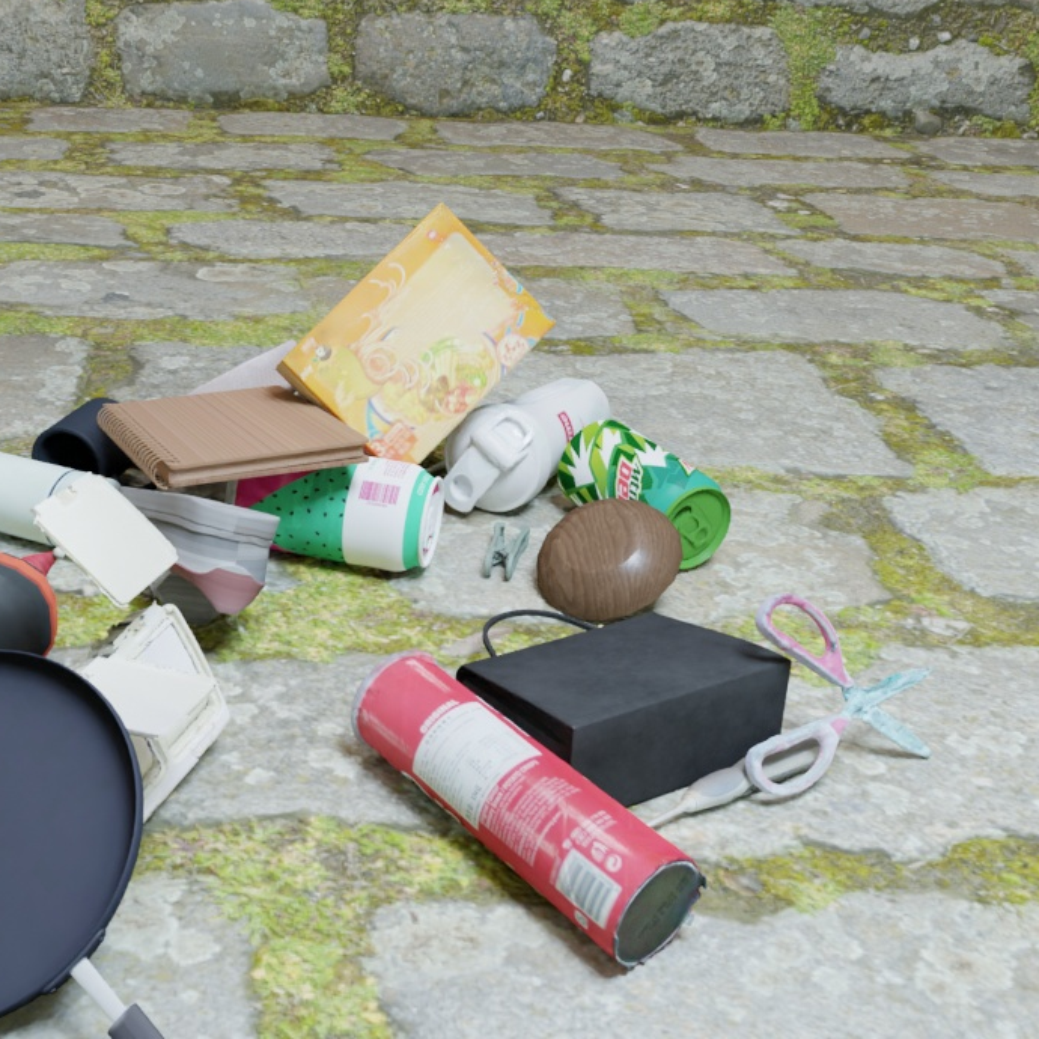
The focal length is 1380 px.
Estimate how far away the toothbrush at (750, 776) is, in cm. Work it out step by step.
Edge pixels: (645, 820), (840, 723)
Actual size across the line of sight ≈ 13.7 cm
Size in pixels = √((840 − 645)² + (820 − 723)²) = 218 px
Distance = focal length × actual size / size in pixels = 1380 × 13.7 / 218 = 86.7 cm
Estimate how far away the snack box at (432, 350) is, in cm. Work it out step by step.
Edge pixels: (339, 419), (498, 259)
Actual size across the line of sight ≈ 19.4 cm
Size in pixels = √((498 − 339)² + (419 − 259)²) = 226 px
Distance = focal length × actual size / size in pixels = 1380 × 19.4 / 226 = 118.5 cm
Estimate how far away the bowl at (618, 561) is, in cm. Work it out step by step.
Edge pixels: (536, 561), (681, 561)
Actual size across the line of sight ≈ 11.3 cm
Size in pixels = 681 − 536 = 145 px
Distance = focal length × actual size / size in pixels = 1380 × 11.3 / 145 = 107.5 cm
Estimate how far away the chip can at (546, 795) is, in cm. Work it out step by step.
Edge pixels: (371, 674), (678, 929)
Actual size across the line of sight ≈ 23.4 cm
Size in pixels = √((678 − 371)² + (929 − 674)²) = 399 px
Distance = focal length × actual size / size in pixels = 1380 × 23.4 / 399 = 80.9 cm
